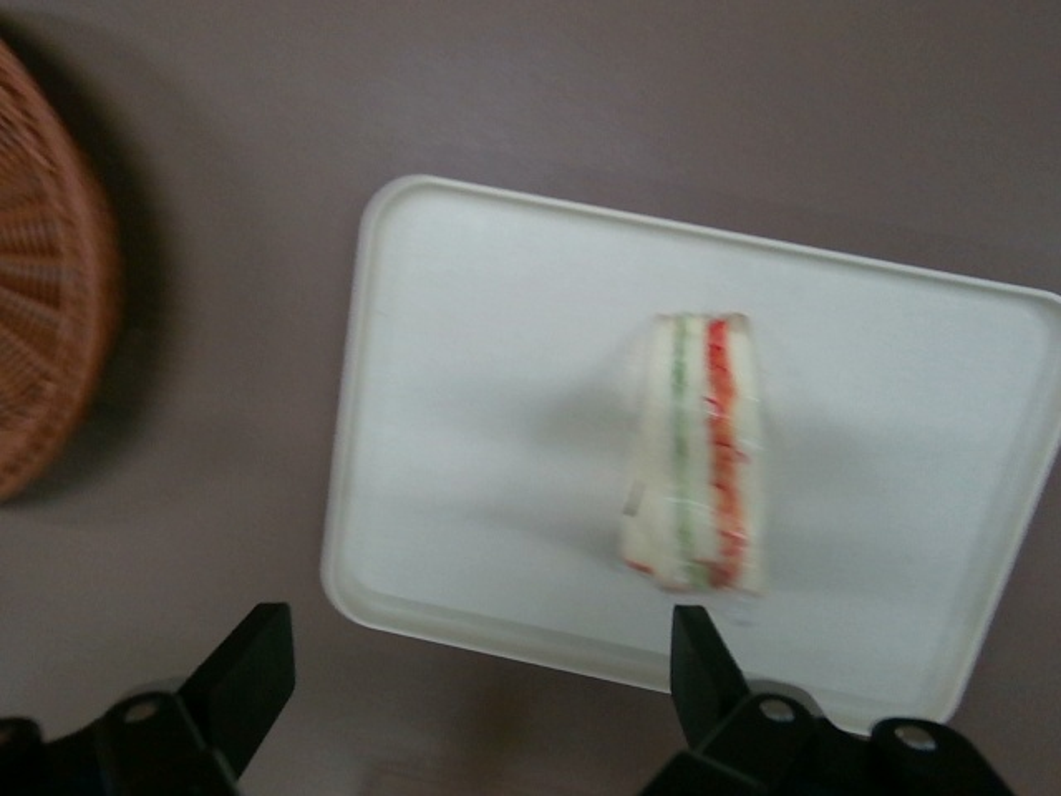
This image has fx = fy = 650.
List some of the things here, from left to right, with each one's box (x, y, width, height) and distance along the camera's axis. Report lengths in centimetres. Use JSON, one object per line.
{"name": "brown wicker basket", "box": [0, 43, 118, 458], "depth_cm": 36.2}
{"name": "white plastic tray", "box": [323, 177, 738, 553], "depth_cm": 37.8}
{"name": "wrapped sandwich", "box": [622, 315, 142, 279], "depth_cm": 29.0}

